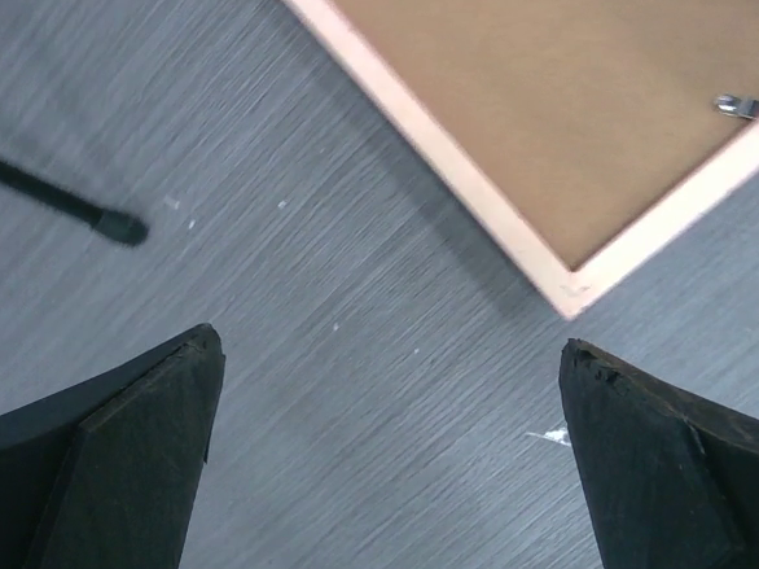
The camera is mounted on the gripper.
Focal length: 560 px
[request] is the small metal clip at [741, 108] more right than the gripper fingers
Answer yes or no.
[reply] Yes
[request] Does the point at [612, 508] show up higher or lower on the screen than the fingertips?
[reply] Lower
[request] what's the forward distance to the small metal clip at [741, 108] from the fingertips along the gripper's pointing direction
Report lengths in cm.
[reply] 11.1
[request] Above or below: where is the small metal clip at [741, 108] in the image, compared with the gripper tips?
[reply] Above
